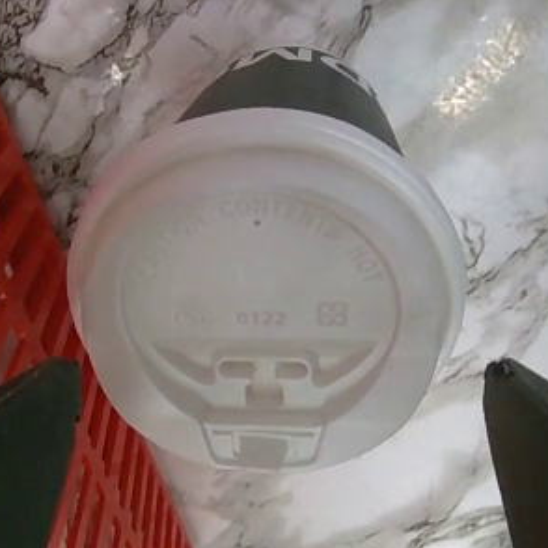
Quick check: width of the white lid in cm?
Answer: 8.5 cm wide.
